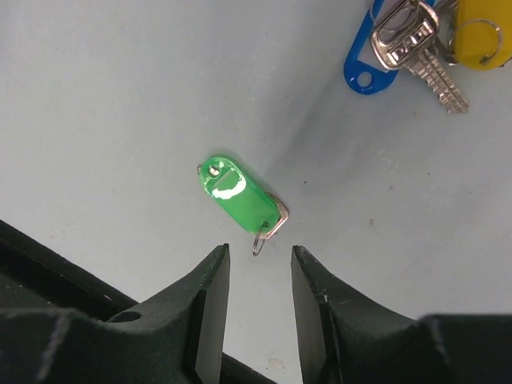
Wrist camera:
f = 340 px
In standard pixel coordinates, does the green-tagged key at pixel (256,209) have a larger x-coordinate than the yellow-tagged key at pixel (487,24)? no
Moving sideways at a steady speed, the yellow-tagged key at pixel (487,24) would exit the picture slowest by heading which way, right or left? left
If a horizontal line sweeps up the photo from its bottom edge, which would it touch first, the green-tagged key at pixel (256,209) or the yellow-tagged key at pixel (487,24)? the green-tagged key
